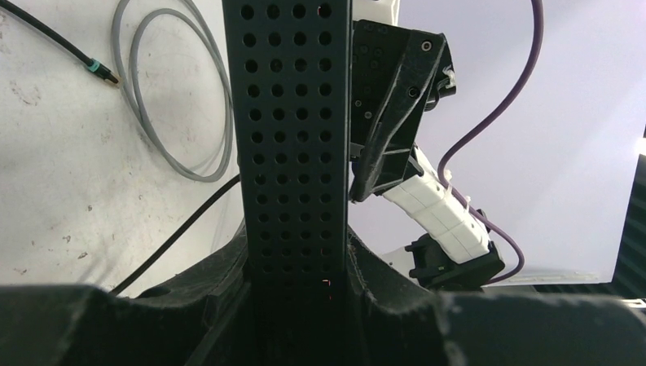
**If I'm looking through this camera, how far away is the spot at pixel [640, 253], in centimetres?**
From where the picture was taken, the spot at pixel [640, 253] is about 249.6 cm away.

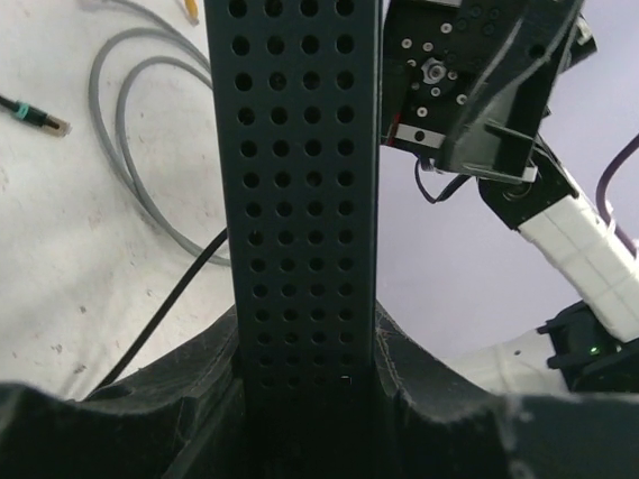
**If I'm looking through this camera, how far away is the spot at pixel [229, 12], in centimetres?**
From where the picture was taken, the spot at pixel [229, 12] is about 7.1 cm away.

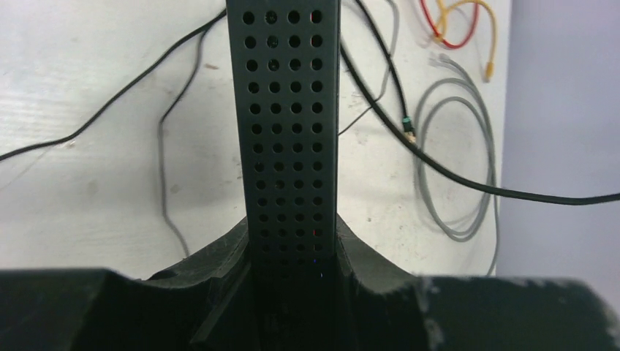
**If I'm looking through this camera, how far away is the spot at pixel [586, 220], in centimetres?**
From where the picture was taken, the spot at pixel [586, 220] is about 65.9 cm away.

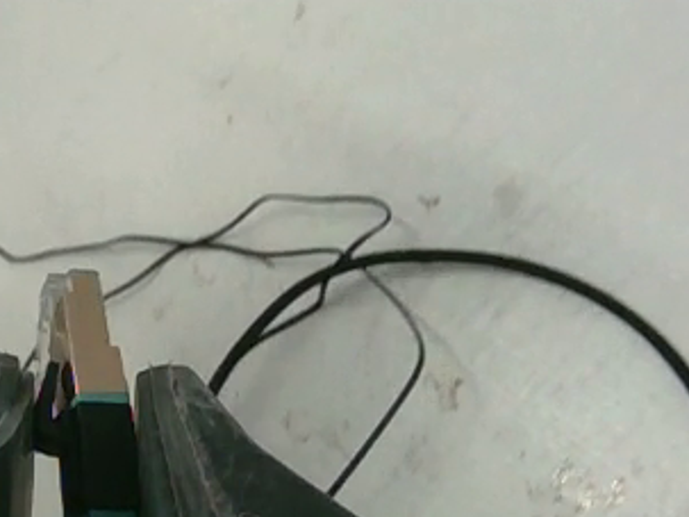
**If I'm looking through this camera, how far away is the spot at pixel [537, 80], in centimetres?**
From where the picture was taken, the spot at pixel [537, 80] is about 51.1 cm away.

